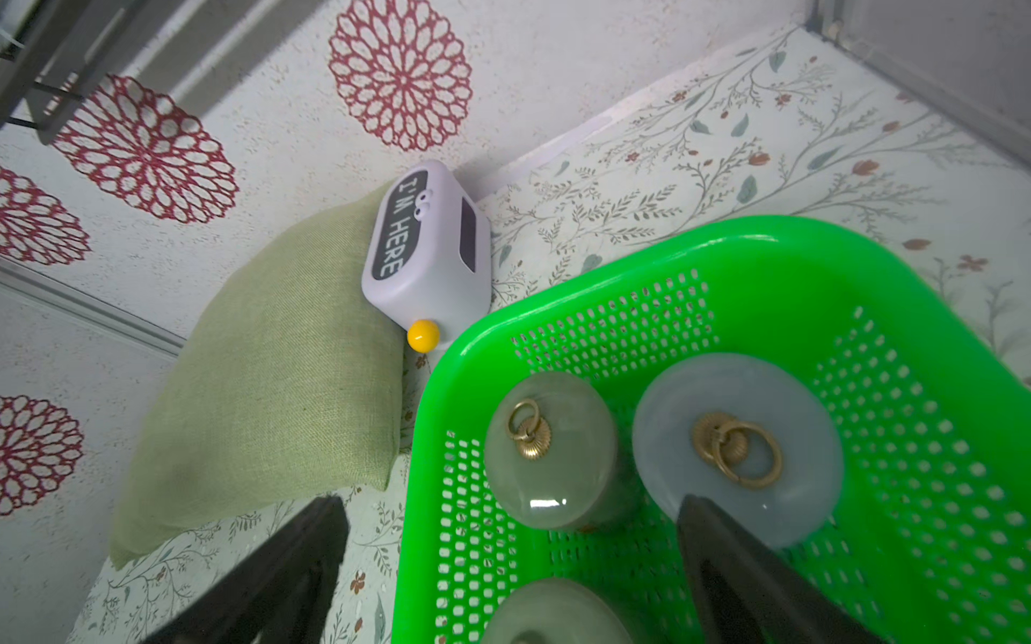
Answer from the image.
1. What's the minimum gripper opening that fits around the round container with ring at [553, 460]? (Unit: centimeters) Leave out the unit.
8
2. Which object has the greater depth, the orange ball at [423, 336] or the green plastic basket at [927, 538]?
orange ball
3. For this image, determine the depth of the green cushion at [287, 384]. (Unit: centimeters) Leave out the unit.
34
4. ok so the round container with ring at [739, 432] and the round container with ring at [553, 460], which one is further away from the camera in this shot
round container with ring at [553, 460]
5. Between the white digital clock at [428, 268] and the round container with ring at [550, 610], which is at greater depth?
white digital clock
